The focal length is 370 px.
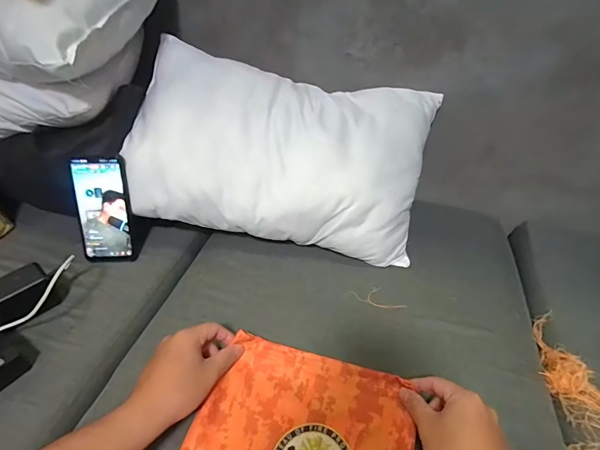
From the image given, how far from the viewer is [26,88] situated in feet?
1.678

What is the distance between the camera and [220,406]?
1.349 ft

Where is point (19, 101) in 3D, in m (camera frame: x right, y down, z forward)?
(-0.402, -0.177, 0.527)

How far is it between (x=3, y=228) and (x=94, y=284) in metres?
0.232

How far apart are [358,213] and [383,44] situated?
294mm

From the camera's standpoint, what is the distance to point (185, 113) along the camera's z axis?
56.1cm

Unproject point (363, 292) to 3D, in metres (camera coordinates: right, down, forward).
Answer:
(0.097, 0.102, 0.555)

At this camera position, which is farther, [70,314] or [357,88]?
[357,88]

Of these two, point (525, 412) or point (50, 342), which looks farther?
point (50, 342)

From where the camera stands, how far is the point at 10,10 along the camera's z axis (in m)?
0.438

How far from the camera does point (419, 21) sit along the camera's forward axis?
1.904ft

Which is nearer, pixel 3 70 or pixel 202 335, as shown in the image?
pixel 202 335

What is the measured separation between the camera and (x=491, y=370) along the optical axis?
46.1 cm

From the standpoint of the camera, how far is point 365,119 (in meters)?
0.586

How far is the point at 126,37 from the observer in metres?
0.569

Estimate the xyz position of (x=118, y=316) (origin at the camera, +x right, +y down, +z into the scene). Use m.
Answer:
(-0.254, 0.127, 0.513)

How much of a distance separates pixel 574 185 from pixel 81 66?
80.3cm

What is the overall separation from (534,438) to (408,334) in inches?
6.72

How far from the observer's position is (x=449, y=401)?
37.4 centimetres

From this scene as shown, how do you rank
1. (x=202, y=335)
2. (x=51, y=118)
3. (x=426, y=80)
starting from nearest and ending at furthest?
1. (x=202, y=335)
2. (x=51, y=118)
3. (x=426, y=80)

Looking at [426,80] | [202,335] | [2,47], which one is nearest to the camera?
[202,335]

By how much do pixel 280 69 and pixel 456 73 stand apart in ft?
1.004

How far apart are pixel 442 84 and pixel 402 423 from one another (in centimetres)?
53.6
